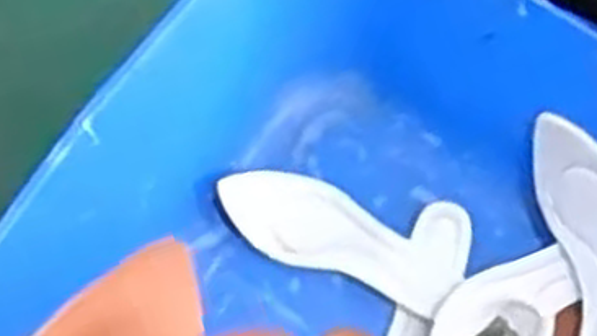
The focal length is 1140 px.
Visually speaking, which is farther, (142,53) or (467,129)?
(467,129)

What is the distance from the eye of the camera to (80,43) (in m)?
1.492

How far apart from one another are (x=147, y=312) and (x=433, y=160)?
0.700 meters

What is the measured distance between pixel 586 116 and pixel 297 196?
250mm

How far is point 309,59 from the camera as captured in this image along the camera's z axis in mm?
1010

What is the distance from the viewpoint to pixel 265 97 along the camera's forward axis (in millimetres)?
1007

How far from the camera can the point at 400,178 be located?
1012 millimetres

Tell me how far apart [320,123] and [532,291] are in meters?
0.239

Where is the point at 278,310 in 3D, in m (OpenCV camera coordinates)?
(-0.018, 0.122, 0.977)

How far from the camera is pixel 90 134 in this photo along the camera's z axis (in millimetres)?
891

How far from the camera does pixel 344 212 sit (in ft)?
3.242

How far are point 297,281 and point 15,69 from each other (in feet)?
2.132

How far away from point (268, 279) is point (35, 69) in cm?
61.7

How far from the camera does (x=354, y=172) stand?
1.020m

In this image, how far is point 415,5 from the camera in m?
0.959

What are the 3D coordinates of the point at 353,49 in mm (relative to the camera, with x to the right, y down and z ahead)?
(48, -104, 1002)

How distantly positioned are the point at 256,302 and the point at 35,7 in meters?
0.731

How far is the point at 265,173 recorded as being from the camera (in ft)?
3.230

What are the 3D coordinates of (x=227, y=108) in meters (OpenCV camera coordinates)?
(-0.062, -0.052, 0.990)
